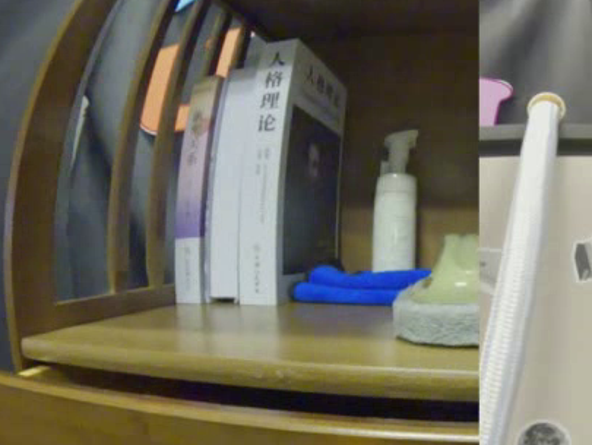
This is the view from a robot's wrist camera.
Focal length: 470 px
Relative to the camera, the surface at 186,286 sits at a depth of 16.5 inches.
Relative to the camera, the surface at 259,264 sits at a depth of 15.4 inches.
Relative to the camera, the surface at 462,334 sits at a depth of 7.5 inches.
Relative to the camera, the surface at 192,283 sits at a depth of 16.4 inches.
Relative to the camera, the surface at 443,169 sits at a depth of 19.5 inches.
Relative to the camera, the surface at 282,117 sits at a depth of 15.6 inches.
